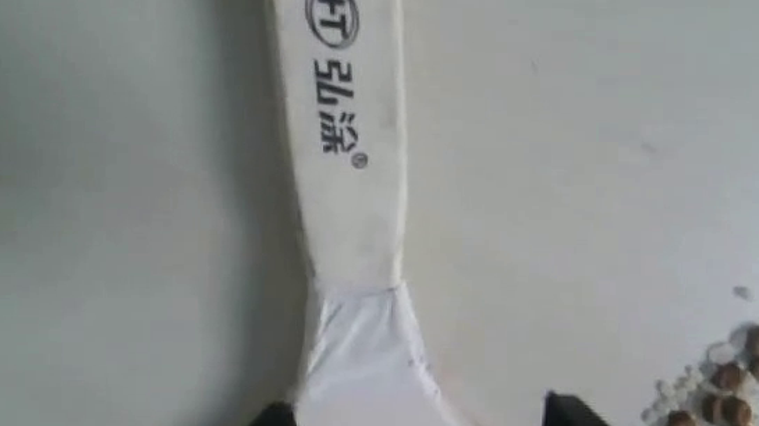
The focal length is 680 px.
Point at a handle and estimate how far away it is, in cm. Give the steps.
Pixel: (339, 13)
Endpoints: (287, 128), (403, 125)
Span in pixels = sqrt((403 - 287)^2 + (128 - 125)^2) = 116 px
True span ≈ 2.3 cm
Distance = focal length * true span / span in pixels = 680 * 2.3 / 116 = 13.5 cm
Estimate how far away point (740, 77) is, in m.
0.155
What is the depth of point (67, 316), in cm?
15.4
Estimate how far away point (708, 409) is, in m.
0.184
